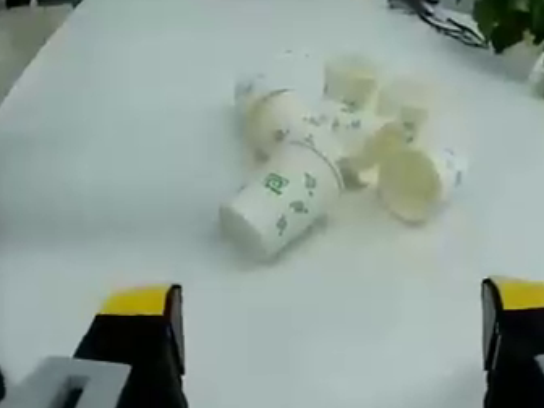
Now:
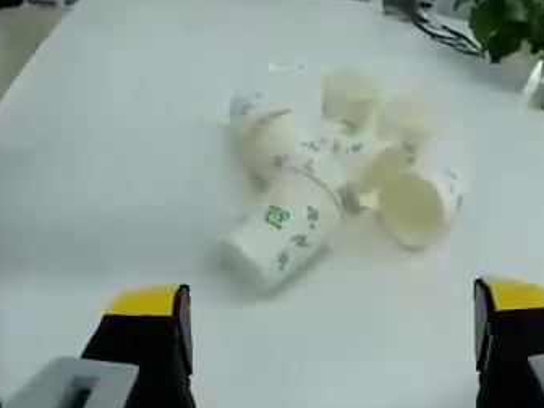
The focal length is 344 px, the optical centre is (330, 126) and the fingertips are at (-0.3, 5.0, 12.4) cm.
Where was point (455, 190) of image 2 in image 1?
[453, 166]
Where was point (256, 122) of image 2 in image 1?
[259, 100]
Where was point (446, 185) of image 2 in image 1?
[444, 161]
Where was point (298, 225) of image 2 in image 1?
[297, 192]
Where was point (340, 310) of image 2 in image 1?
[338, 279]
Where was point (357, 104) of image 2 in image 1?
[357, 84]
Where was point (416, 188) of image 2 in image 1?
[415, 164]
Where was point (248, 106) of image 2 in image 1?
[251, 85]
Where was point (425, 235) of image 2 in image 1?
[423, 210]
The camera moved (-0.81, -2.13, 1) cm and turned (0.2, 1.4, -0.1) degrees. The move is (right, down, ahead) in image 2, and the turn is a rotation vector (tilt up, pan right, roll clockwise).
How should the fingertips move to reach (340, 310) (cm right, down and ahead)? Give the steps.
Match in image 1: (338, 279)
Lens distortion: too large to triangulate
Estimated depth ≈ 24.4 cm
Right of the camera ≈ 0.9 cm
Down from the camera ≈ 14.5 cm
Offset = (right, down, depth) − fingertips = (0.9, 14.5, 24.4) − (-0.3, 5.0, 12.4) = (1.2, 9.5, 12.0) cm
If I closed now, would that point be between the fingertips? no
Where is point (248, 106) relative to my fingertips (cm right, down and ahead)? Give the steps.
Match in image 1: (251, 85)
Lens distortion: small
Corrected for the turn = (251, 85) rotated by (-0.2, -1.4, 0.1) degrees = (242, 86)
Shift in y = 86 − 106 = -20 px
Pixels from centre = 86 − 126 = -40 px
Depth = (focal length × move down − pixels from centre × move ahead) ÷ shift = (344 × (-2.13) − (-40) × 1) ÷ (-20) = (-732.72 − (-40)) ÷ (-20) = -692.72 ÷ (-20) = 34.6 cm
Right of the camera ≈ -8.4 cm
Down from the camera ≈ -2.1 cm
Offset = (right, down, depth) − fingertips = (-8.4, -2.1, 34.6) − (-0.3, 5.0, 12.4) = (-8.1, -7.1, 22.2) cm
If I closed now, would that point be between the fingertips? no
